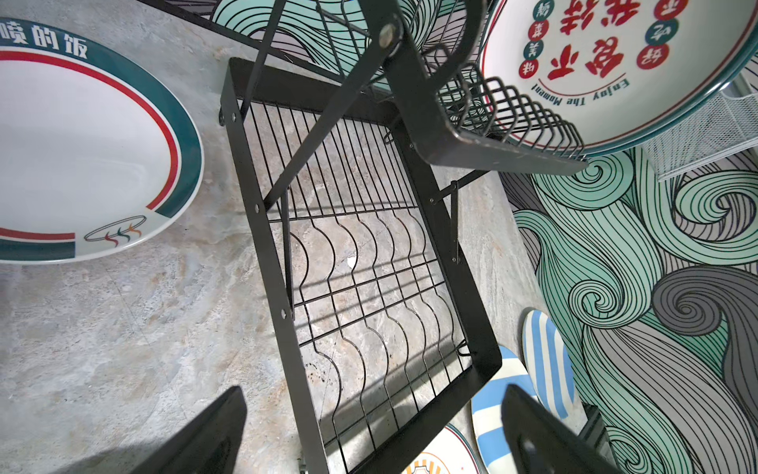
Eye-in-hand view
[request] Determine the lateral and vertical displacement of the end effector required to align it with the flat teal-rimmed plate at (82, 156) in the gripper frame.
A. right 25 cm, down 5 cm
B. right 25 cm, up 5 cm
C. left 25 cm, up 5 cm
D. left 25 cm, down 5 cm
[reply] C
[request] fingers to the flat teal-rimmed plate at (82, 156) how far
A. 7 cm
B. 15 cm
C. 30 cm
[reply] C
